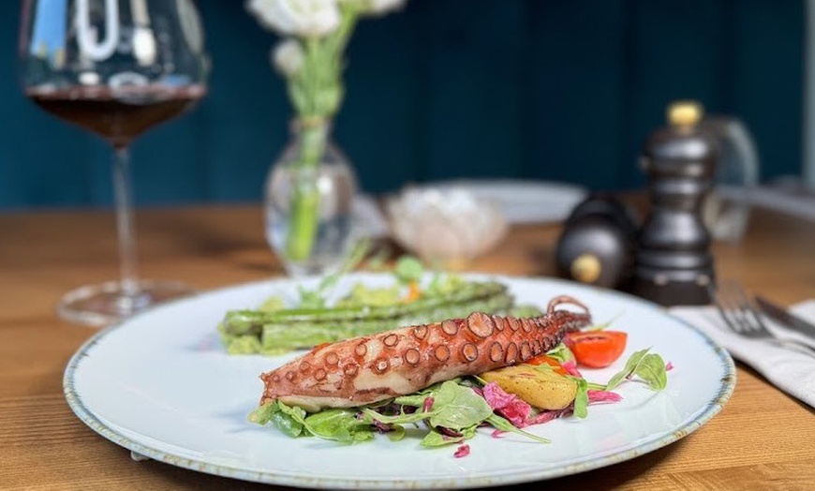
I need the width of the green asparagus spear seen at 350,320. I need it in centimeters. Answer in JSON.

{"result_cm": 1.2}

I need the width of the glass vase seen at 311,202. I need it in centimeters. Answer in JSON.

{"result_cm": 5.5}

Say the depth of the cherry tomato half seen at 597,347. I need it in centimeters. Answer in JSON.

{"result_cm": 67.8}

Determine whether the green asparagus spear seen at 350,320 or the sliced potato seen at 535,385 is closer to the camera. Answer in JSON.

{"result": "sliced potato"}

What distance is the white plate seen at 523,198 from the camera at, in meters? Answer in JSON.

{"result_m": 1.225}

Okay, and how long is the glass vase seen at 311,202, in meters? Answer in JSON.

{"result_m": 0.095}

